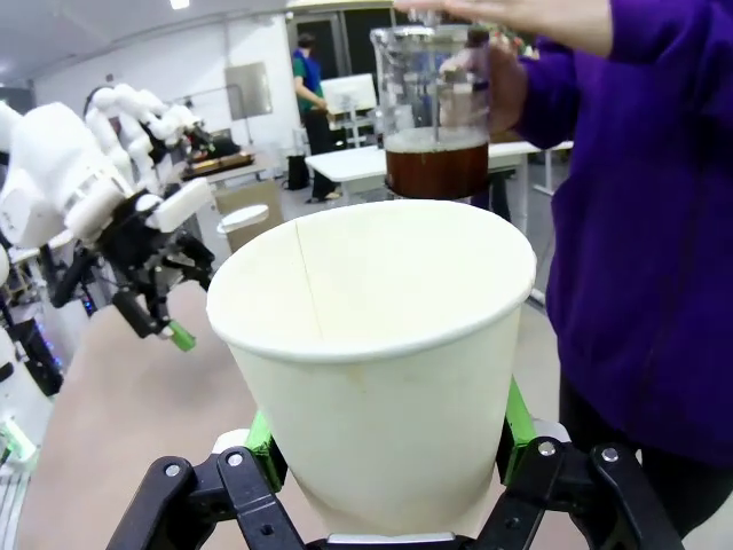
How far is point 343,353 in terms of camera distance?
0.067 m

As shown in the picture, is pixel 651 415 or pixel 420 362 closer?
pixel 420 362

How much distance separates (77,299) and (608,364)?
93.03 inches

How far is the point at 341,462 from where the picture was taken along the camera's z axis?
0.086 meters

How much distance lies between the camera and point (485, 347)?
0.075m

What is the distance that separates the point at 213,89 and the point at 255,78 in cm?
57.1

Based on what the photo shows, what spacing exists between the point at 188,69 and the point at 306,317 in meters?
5.666

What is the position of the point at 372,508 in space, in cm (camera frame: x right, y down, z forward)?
(0.2, 5.7, 9.6)

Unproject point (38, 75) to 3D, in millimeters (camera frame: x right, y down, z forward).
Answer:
(-4404, -2805, 3790)

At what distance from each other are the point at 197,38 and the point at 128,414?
5.479m

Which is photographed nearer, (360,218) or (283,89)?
(360,218)

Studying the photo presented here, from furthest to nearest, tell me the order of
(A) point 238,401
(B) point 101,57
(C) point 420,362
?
(B) point 101,57 > (A) point 238,401 > (C) point 420,362

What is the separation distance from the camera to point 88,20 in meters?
3.145

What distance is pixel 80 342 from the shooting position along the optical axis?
65.5 centimetres

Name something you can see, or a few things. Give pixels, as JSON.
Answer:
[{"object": "white cup", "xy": [378, 344]}]

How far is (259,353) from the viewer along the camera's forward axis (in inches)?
2.89

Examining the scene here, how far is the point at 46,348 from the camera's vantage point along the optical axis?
177.4 centimetres

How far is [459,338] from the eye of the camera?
70 mm
